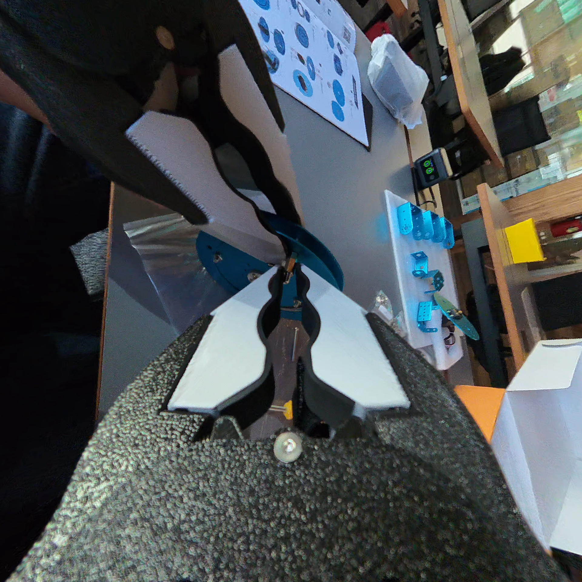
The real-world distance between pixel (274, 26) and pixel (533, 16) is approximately 5491 millimeters.
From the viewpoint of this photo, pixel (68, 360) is 265 millimeters away.
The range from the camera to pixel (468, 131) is 1470 millimeters.
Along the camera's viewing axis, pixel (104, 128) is 80 millimeters out.
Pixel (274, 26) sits 352 millimeters from the camera.
